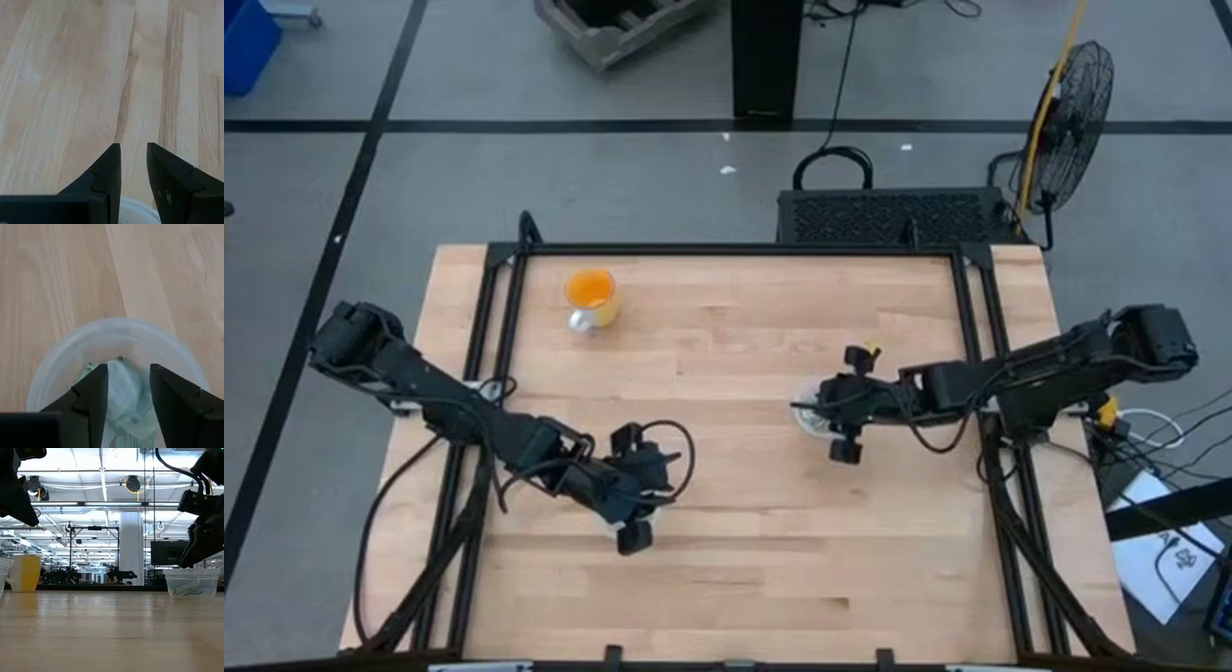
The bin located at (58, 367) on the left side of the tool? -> yes
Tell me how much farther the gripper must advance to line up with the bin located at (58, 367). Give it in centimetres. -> 3.9 cm
